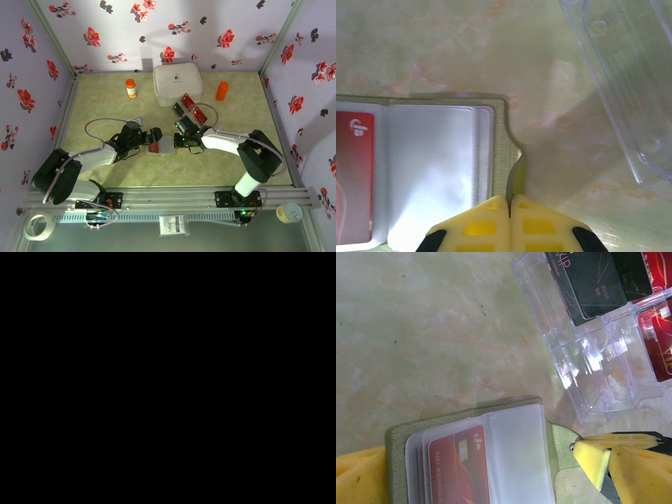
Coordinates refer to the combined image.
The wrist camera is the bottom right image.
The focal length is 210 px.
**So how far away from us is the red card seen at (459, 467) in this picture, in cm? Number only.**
10.4

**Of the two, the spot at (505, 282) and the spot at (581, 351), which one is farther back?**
spot at (581, 351)

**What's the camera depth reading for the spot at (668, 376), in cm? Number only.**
23.8

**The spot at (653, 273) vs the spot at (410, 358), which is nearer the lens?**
spot at (410, 358)

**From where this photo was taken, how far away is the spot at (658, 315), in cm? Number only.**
22.1

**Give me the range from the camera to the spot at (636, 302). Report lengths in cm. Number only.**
22.2

